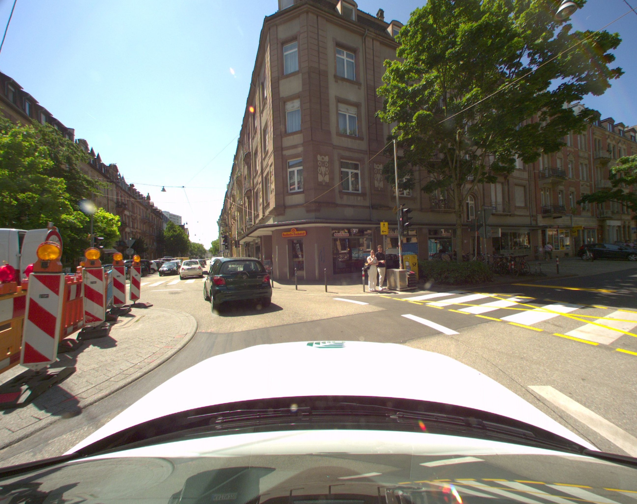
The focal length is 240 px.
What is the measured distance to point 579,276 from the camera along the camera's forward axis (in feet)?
37.5

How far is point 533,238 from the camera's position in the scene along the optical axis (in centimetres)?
2309

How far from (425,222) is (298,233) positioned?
31.4 ft

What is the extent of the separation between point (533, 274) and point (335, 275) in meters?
10.0

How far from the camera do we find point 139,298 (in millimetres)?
7875

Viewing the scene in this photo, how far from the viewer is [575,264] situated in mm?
16744

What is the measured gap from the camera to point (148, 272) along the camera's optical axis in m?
8.07

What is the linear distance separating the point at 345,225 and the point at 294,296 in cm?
592

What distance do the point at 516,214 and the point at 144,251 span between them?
196 ft

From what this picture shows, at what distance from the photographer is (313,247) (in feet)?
45.1

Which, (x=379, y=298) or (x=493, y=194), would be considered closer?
(x=379, y=298)

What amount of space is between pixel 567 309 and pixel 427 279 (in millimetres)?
5364

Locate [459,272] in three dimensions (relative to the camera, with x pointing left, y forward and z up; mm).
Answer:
(-5829, 10205, -922)

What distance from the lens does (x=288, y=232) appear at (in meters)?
14.1

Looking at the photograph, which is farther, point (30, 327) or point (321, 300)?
point (321, 300)

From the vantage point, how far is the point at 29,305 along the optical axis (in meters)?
2.97

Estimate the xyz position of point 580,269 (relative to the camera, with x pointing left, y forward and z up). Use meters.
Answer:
(-14.97, 13.86, -1.10)

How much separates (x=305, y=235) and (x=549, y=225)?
23.8m

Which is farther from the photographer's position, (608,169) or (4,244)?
(608,169)

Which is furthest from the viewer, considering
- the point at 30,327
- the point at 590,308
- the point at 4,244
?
the point at 4,244

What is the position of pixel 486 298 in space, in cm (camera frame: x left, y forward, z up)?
(-507, 737, -145)

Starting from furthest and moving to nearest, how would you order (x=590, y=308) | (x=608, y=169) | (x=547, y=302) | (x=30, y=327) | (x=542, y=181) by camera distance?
(x=542, y=181) > (x=608, y=169) > (x=547, y=302) > (x=590, y=308) > (x=30, y=327)

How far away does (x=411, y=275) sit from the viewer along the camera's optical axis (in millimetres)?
10785
